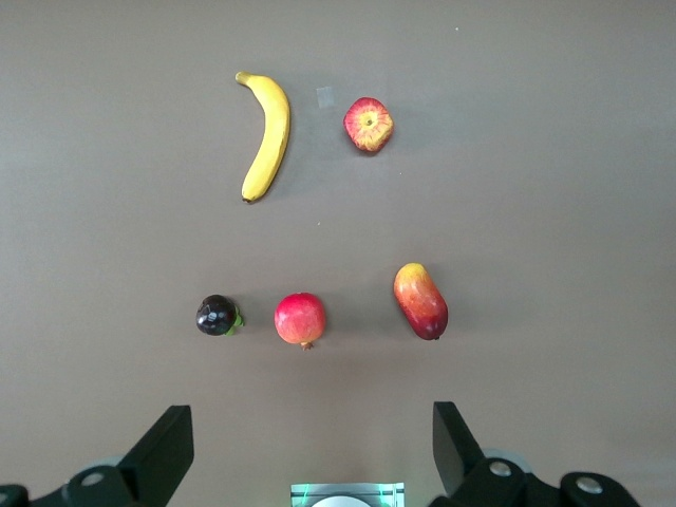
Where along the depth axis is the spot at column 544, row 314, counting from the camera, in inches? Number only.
25.5
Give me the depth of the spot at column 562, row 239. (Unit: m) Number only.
0.630
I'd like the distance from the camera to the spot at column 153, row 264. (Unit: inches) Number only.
26.1
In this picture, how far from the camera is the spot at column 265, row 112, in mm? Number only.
602
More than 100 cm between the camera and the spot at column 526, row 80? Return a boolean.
False
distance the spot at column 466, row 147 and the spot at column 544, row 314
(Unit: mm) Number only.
291
